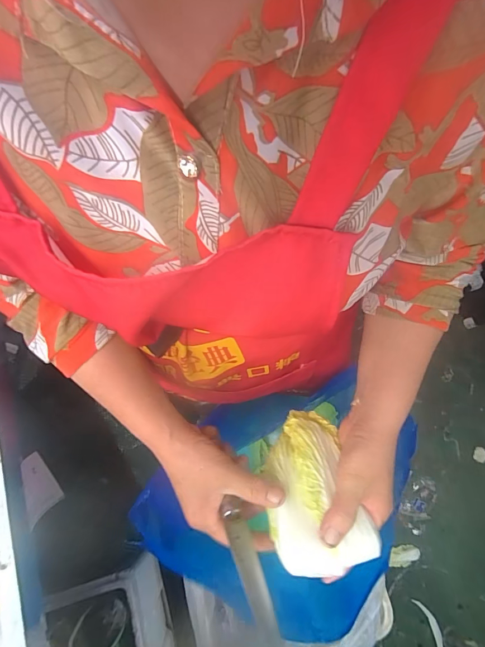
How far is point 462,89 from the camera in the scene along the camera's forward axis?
0.509 ft

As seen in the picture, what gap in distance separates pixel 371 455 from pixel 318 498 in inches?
2.40

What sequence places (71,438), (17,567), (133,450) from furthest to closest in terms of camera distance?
(133,450) > (71,438) > (17,567)

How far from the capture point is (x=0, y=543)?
0.377 meters

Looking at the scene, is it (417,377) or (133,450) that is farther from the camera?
(133,450)

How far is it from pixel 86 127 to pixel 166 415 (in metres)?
0.239

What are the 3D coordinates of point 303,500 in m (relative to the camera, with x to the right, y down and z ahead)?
(0.055, 0.159, 0.323)

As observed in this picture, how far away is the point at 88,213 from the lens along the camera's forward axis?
0.638 feet

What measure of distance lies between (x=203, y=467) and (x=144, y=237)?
0.213 meters

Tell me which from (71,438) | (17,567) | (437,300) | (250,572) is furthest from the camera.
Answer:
(71,438)

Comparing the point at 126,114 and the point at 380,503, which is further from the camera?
the point at 380,503

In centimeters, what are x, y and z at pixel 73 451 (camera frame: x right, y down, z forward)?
(-30.2, 22.9, 64.6)

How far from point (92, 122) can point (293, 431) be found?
30.5 centimetres

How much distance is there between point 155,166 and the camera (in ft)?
0.597

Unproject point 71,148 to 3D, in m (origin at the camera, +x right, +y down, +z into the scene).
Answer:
(-0.081, -0.083, 0.172)

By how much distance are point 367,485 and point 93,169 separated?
0.314 metres

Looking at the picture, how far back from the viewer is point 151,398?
329mm

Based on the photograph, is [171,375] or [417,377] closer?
[417,377]

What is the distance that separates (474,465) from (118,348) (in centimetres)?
128.3

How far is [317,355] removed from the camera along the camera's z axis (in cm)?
40.3

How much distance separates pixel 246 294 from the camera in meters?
0.230

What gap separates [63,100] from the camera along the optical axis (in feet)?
0.526

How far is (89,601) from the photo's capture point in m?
0.671
